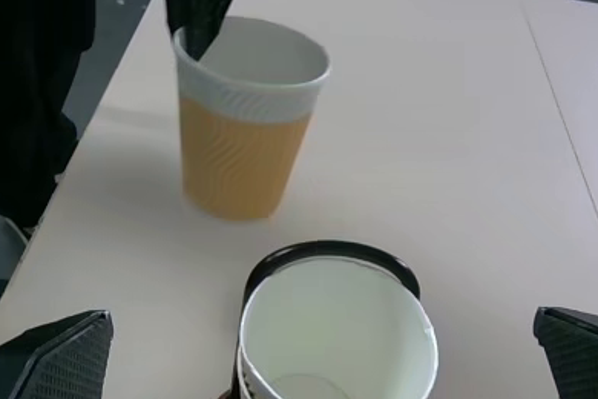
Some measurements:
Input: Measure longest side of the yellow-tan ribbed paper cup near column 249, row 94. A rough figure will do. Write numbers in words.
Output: One hundred eight millimetres
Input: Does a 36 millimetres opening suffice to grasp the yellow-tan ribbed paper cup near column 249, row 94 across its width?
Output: No
